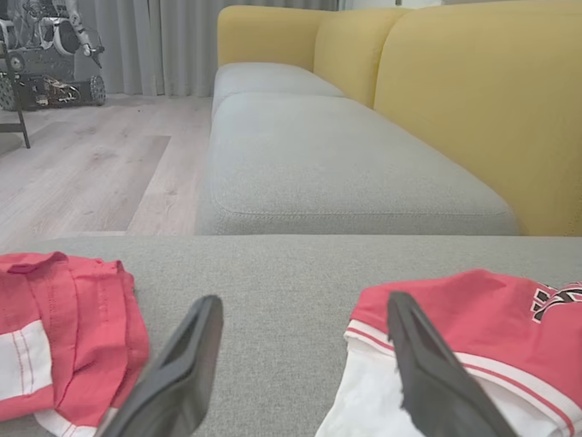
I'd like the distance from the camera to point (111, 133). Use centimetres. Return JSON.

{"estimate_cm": 239}

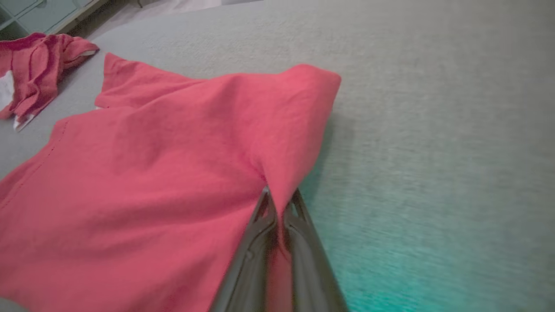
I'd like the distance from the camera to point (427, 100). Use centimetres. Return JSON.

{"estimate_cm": 13}

